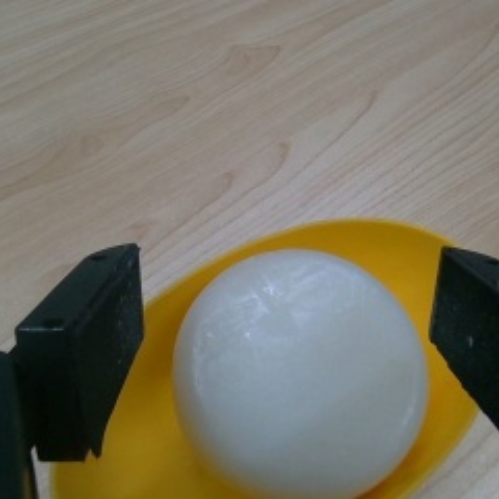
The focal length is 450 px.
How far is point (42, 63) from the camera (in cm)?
25.8
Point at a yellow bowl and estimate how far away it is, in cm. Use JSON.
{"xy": [146, 466], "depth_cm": 12.4}
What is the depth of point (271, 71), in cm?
25.6
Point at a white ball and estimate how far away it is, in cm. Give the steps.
Pixel: (300, 371)
Edge pixels: (175, 374), (425, 374)
Size in the image = 425 - 175 = 250 px
Real size: about 6.1 cm
Distance from the camera = focal length * real size / size in the image = 450 * 6.1 / 250 = 11.0 cm
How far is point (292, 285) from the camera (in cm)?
11.8
